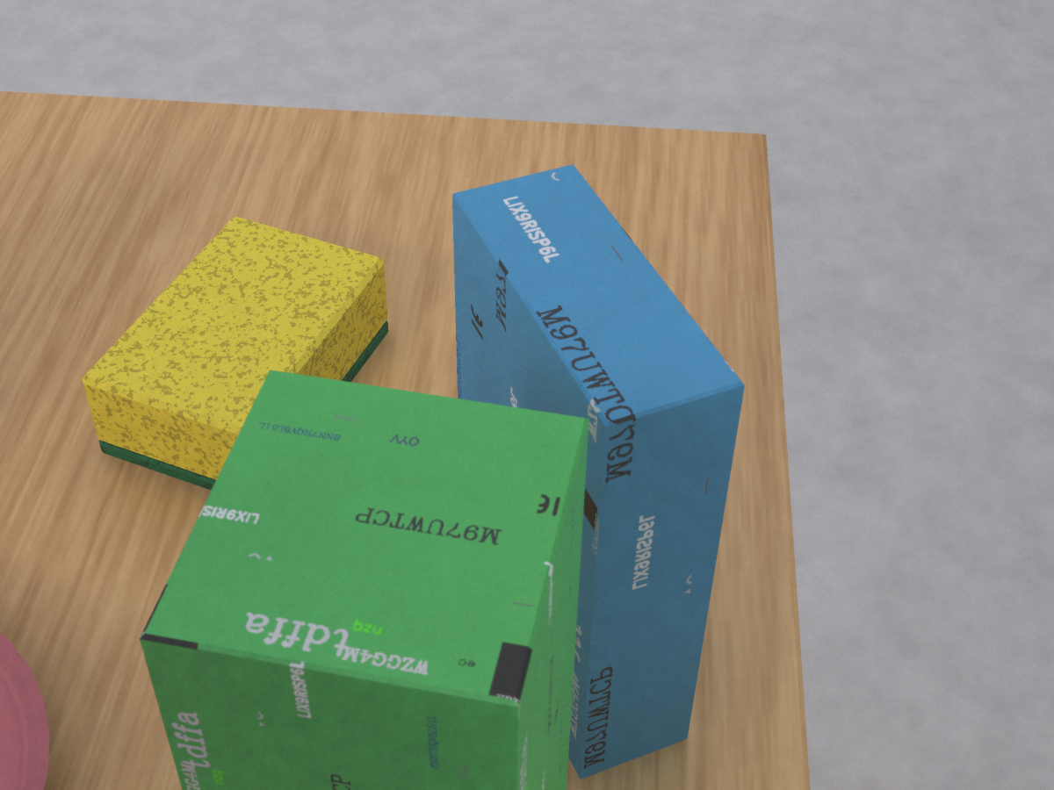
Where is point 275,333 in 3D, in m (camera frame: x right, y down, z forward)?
(-0.093, -0.023, 0.540)

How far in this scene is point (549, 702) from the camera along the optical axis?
1.022 feet

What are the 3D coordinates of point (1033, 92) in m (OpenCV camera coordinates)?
(0.749, -0.448, 2.165)

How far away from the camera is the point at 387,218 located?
0.655m

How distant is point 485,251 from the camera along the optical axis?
394 mm

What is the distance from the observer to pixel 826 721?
1376 mm

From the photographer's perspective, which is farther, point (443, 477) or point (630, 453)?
point (630, 453)

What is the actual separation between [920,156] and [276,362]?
167.5cm

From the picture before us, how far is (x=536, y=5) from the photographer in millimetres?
2328

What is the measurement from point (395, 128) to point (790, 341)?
1.123m

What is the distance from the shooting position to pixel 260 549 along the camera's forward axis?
0.276 m

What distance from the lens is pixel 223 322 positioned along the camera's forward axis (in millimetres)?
544

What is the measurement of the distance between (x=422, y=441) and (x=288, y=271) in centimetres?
28.4

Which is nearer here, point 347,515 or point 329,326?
point 347,515

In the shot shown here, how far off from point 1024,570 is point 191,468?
3.868 ft

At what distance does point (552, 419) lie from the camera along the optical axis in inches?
11.91

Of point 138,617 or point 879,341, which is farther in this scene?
point 879,341

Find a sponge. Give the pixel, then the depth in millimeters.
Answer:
[231,344], 535 millimeters
